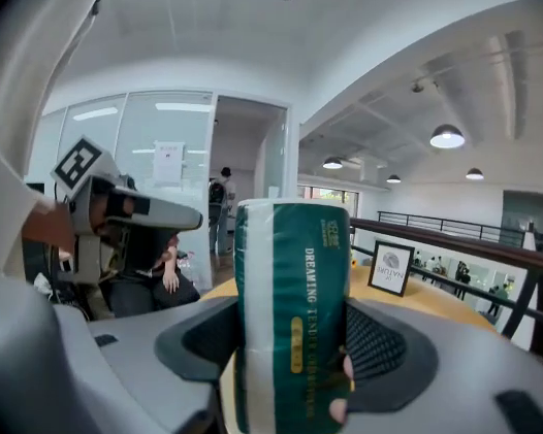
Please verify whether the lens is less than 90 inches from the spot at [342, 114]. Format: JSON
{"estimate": true}
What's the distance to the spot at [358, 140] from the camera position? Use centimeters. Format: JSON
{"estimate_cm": 338.8}
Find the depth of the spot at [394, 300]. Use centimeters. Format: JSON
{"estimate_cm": 42.9}
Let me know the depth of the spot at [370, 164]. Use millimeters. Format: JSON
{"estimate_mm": 3797}
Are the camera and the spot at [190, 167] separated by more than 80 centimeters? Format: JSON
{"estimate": true}
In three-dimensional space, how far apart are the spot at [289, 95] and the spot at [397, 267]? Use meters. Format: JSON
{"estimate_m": 1.982}
